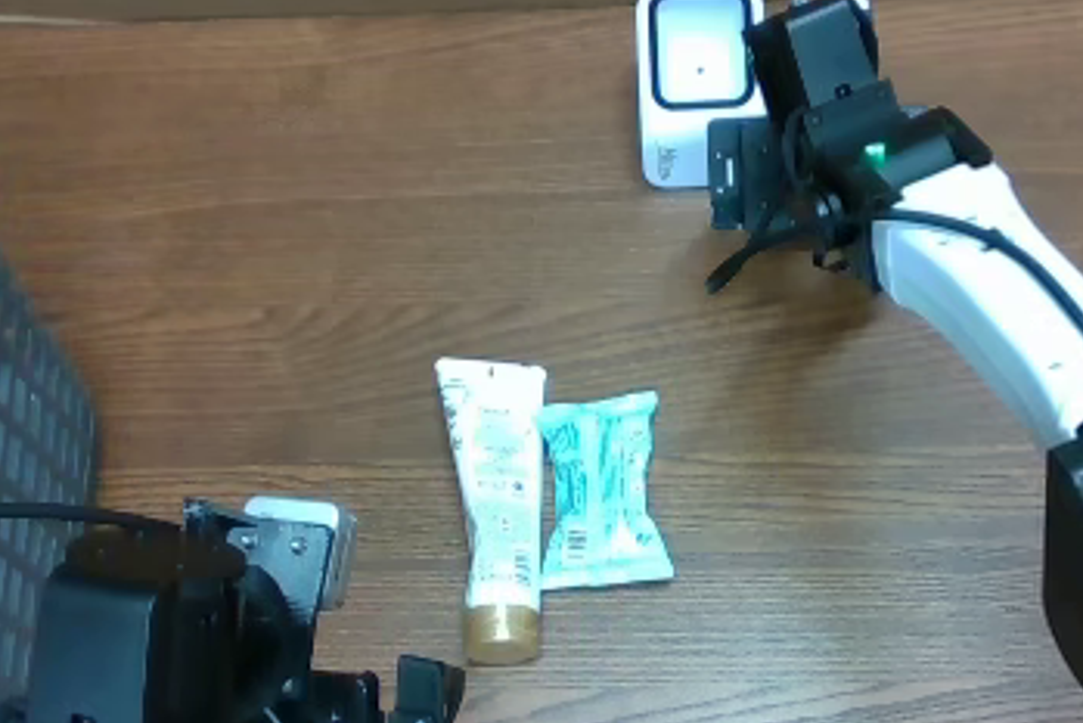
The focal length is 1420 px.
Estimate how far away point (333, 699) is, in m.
0.556
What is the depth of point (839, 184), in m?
0.691
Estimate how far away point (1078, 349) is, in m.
0.575
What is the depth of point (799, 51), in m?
0.717
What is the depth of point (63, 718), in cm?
43.9
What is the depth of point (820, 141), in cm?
72.9
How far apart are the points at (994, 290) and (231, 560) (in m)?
0.340
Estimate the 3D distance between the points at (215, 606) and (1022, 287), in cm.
35.8
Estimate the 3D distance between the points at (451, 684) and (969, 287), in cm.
28.9
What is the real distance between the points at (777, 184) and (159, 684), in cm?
53.7
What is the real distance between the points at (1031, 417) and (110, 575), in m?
0.374
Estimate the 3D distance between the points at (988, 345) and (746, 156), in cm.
28.8
